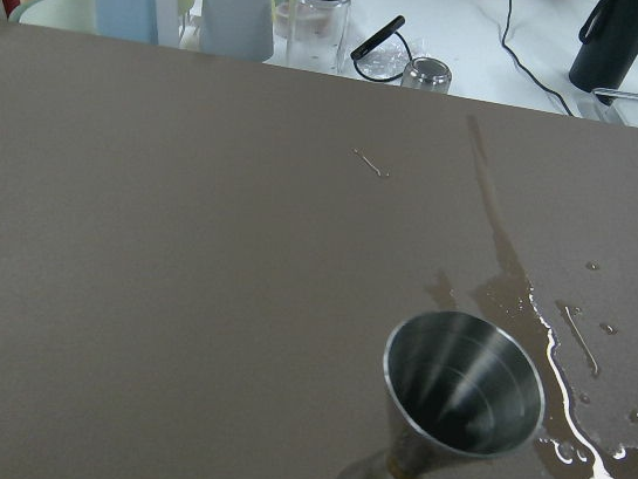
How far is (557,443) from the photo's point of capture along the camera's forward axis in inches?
10.64

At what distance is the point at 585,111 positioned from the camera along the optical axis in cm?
70.5

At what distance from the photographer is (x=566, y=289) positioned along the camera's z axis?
0.343m

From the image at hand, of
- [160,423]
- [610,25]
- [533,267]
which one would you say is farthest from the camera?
[610,25]

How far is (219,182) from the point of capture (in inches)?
14.63

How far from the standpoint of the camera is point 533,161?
1.429ft

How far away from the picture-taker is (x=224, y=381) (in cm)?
27.2

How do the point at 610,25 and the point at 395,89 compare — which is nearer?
the point at 395,89

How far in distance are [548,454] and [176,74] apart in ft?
1.271

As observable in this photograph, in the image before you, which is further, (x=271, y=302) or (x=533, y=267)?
(x=533, y=267)

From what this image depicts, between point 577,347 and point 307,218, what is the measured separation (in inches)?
7.11

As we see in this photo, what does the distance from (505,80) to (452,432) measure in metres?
0.661

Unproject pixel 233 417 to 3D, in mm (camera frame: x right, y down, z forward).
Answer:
(-40, 84, 260)

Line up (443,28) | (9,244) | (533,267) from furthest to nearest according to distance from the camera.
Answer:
1. (443,28)
2. (533,267)
3. (9,244)

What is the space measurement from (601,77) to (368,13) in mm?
351

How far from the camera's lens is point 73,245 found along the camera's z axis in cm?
31.9

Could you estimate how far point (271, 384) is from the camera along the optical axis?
273 millimetres

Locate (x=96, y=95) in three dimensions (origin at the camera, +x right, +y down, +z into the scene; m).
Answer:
(-0.172, -0.111, 0.423)

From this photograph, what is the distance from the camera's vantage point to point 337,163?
0.402 m

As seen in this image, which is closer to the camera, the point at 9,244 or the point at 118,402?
the point at 118,402

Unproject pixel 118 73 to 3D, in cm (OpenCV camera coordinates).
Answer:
(-16.4, -13.6, 44.7)

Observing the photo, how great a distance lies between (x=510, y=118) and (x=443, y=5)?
0.512 meters

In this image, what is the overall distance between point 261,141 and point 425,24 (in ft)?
1.786
